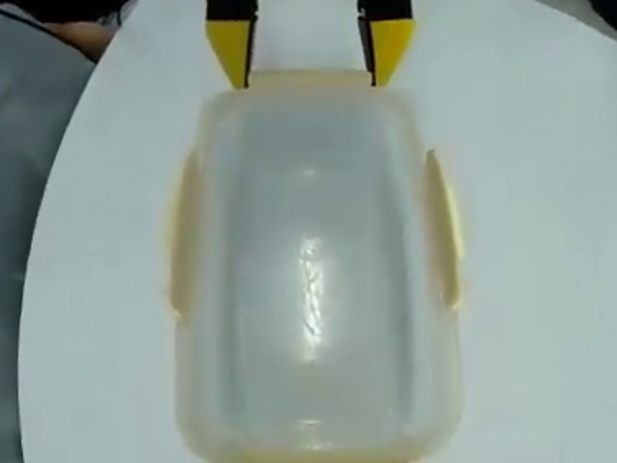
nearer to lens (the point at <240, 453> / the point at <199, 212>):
the point at <240, 453>
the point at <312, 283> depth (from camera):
20 cm
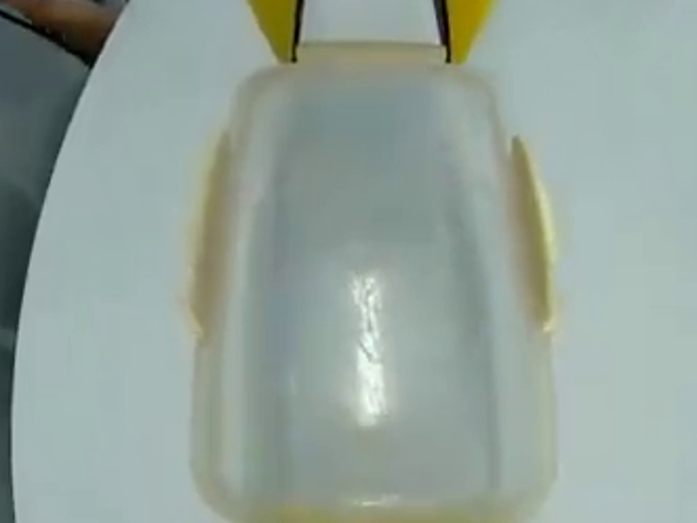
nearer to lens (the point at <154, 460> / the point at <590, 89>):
the point at <154, 460>
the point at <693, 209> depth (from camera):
25 cm
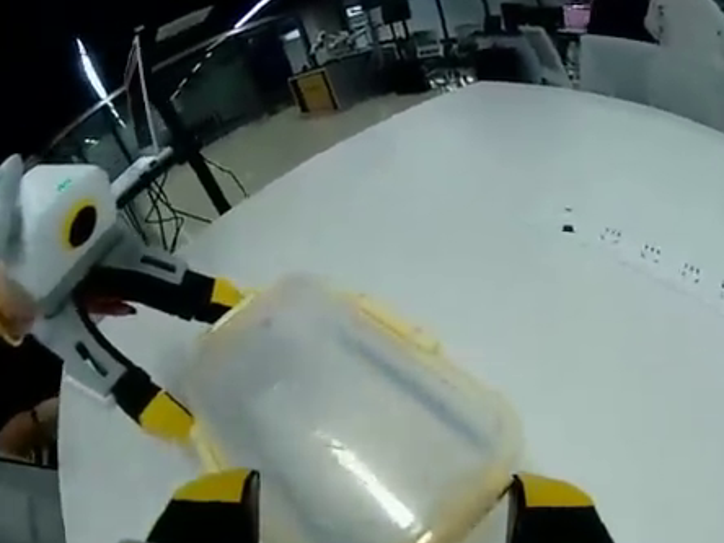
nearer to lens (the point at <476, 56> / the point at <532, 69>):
the point at <532, 69>
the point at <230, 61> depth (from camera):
436 cm
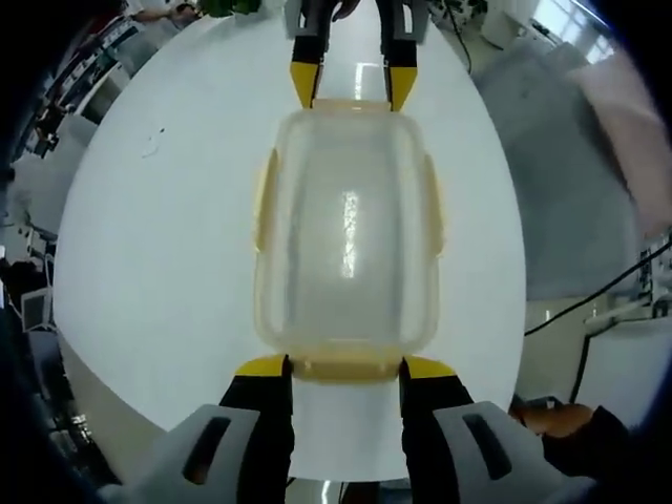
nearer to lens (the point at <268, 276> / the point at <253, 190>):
the point at <268, 276>
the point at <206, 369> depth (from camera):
20 cm
